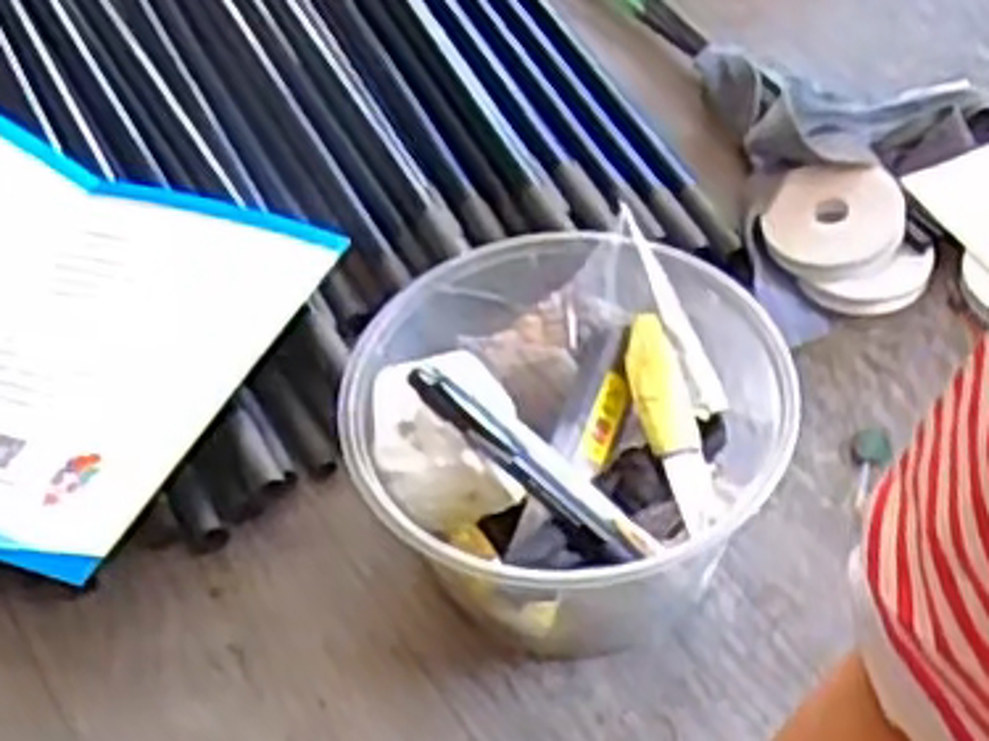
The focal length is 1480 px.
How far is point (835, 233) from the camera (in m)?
0.69
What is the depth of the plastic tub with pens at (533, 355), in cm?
57.7
